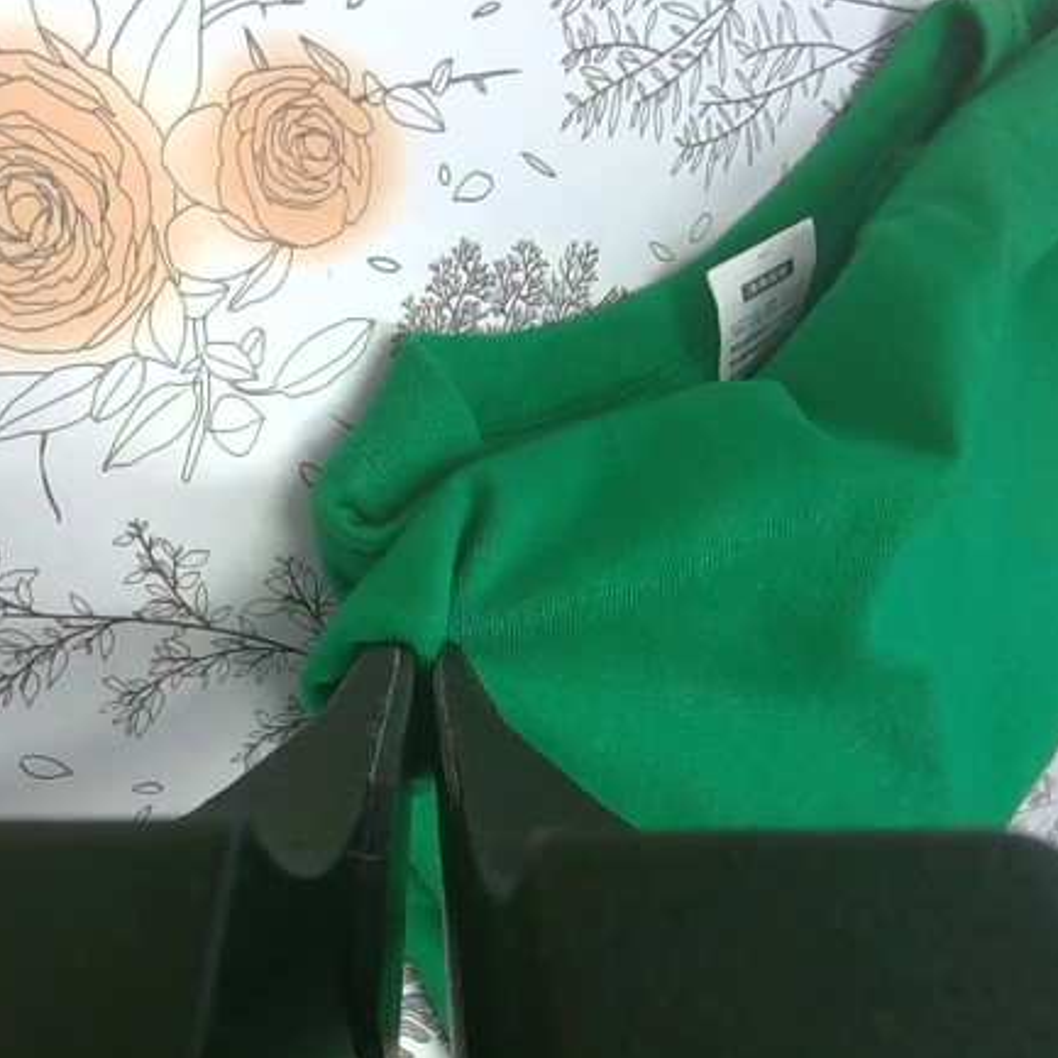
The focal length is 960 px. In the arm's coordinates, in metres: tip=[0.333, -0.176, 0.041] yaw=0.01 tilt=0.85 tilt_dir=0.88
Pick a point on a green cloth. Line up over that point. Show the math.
Green cloth: at (817, 592)
Spot straight below the gripper: (416, 662)
Offset right in the picture ≈ 0.086 m
Offset up in the picture ≈ -0.002 m
Picture right, in the arm's axes = (cos(yaw), sin(yaw)) = (cos(0.01), sin(0.01)) = (1.000, 0.010)
Picture up, in the arm's axes = (-sin(yaw), cos(yaw)) = (-0.010, 1.000)
Move = offset right × picture right + offset up × picture up = 0.086 × (1.000, 0.010) + (-0.002) × (-0.010, 1.000) = (0.086, -0.001) m
New position = tip + move = (0.333, -0.176) + (0.086, -0.001) = (0.419, -0.177) m
Distance to move = √(0.086² + (-0.001)²) = 0.086 m
Already lined up (within 0.02 m)? 0.086 ≥ 0.02, so no
